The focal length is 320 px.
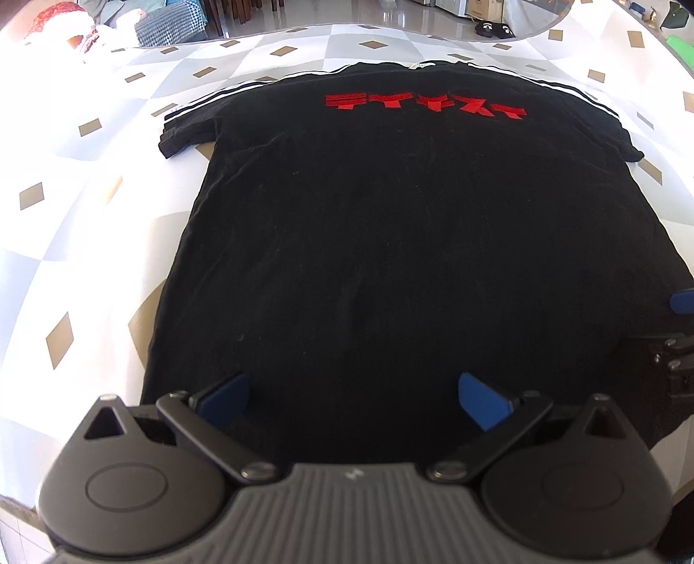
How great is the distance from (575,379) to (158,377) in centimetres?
20.9

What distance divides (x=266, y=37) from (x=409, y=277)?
770mm

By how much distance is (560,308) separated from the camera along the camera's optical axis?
0.153 metres

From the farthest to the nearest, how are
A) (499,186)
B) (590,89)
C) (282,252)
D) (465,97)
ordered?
(590,89) > (465,97) > (499,186) > (282,252)

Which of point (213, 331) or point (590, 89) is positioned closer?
point (213, 331)

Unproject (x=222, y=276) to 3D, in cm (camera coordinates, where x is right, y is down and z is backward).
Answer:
(-7.1, -1.2, -16.4)

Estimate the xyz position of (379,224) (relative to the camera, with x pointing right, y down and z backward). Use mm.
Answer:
(14, -42, -180)

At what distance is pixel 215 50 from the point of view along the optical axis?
0.549 m

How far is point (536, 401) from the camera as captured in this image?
8.4 centimetres

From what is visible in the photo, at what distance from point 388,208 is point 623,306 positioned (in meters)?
0.165

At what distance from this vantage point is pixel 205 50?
552 mm

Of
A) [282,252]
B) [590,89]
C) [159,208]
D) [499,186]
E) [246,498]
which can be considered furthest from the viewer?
[590,89]

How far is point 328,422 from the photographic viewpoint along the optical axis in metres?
0.129

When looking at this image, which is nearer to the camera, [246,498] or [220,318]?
[246,498]

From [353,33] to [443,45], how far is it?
199mm

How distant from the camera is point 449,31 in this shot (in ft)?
5.008

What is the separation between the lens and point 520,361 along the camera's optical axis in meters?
0.140

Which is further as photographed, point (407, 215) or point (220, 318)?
point (407, 215)

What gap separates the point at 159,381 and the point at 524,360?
177 mm

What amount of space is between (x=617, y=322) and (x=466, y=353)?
0.107 m

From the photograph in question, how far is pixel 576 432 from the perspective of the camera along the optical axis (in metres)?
0.063

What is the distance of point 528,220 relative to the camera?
7.22 inches

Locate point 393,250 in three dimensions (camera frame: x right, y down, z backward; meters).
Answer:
(0.021, -0.026, -0.171)
